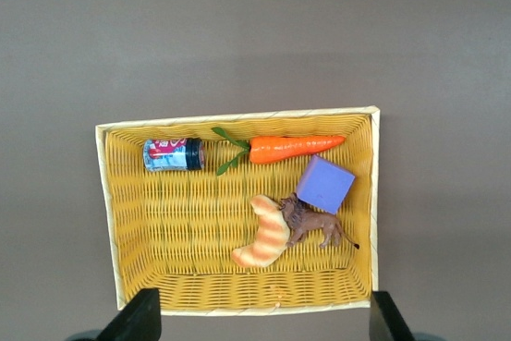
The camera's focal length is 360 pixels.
Locate the yellow wicker tray at pixel x=176, y=223 first; is the striped croissant toy on its left or right side in the image?
Right
Is the yellow wicker tray at pixel x=176, y=223 under 290 millimeters wide? (Y/N)
N
